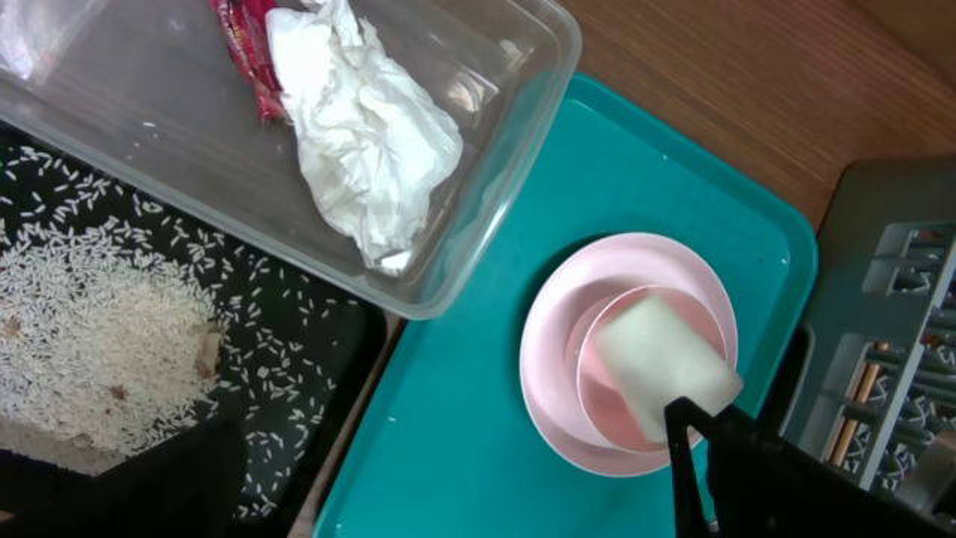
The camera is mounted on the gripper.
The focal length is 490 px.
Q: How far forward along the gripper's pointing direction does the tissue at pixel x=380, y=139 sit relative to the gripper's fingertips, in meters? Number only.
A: 0.235
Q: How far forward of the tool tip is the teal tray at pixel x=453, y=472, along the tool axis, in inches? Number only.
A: 7.3
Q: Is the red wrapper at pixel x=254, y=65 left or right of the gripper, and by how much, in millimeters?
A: 129 to the left
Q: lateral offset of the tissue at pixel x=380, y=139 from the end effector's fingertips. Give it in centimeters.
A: 6.2 to the left
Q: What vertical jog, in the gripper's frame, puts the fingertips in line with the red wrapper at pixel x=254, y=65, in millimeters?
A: 57 up
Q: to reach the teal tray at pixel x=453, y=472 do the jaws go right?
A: nope
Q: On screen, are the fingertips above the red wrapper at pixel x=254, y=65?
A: nope
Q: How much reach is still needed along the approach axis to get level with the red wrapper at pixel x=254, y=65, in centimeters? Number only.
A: 22.9
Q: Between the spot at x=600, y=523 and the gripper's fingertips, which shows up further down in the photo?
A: the spot at x=600, y=523
